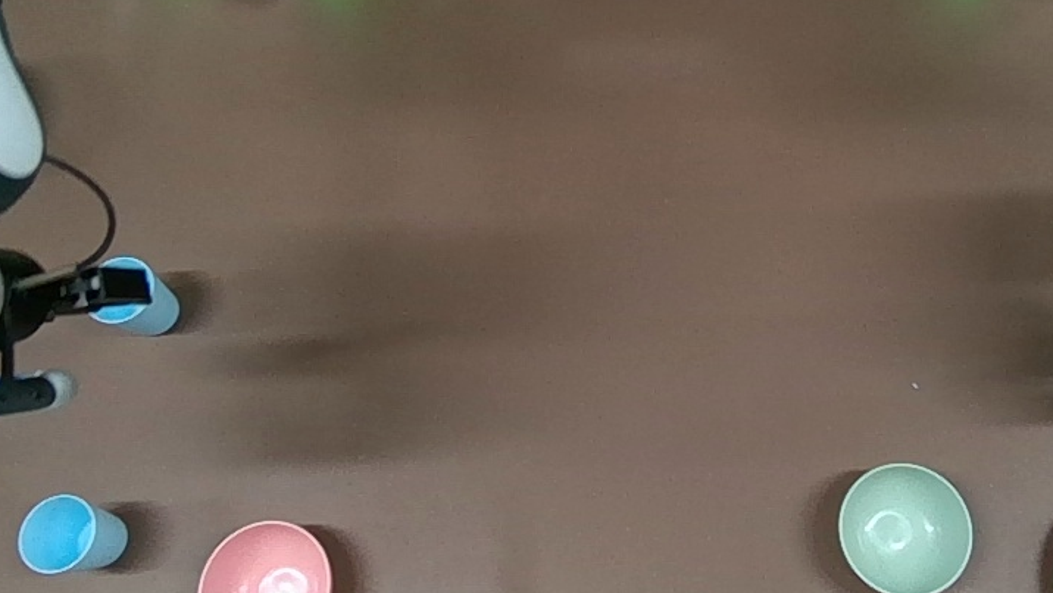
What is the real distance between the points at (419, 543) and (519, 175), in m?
0.442
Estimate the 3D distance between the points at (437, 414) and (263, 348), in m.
0.222
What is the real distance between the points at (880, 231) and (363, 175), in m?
0.626
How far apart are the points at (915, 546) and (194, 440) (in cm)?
79.0
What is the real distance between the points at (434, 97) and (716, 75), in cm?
35.6
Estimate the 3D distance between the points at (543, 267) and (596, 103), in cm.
22.5
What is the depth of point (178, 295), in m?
1.137
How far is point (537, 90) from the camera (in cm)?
121.8
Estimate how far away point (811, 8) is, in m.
1.252
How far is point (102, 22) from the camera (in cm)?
126.3
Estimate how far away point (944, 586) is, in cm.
98.3
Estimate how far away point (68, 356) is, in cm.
111.5
